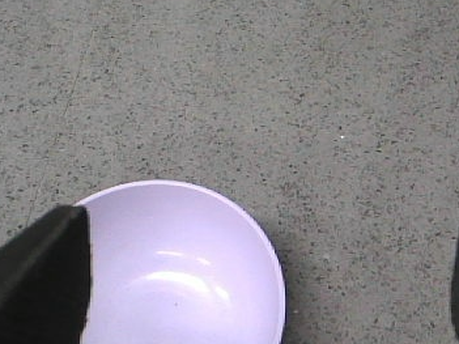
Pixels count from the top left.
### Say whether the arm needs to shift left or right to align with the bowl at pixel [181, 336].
Should be left.

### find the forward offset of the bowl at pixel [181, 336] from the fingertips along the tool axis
175 millimeters or so.

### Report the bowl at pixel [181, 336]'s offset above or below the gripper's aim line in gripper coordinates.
You'd move 175 millimeters down.

